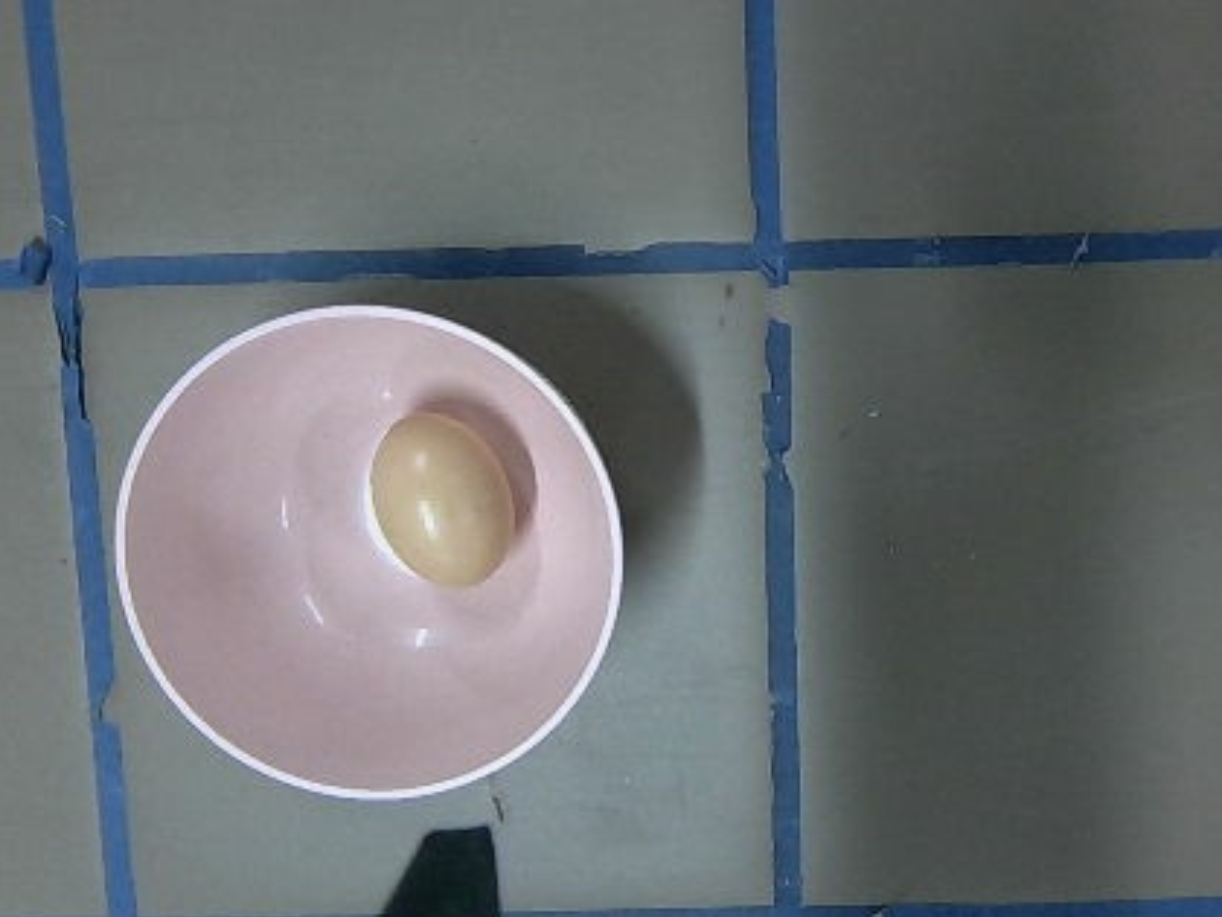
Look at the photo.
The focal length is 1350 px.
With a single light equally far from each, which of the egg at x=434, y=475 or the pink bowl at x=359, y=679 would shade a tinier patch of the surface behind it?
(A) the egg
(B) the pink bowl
A
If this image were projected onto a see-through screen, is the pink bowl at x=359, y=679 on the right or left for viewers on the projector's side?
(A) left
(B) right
A
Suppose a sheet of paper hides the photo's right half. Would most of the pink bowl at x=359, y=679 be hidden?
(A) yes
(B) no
B
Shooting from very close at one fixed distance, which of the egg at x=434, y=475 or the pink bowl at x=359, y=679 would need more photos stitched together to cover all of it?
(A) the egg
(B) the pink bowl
B
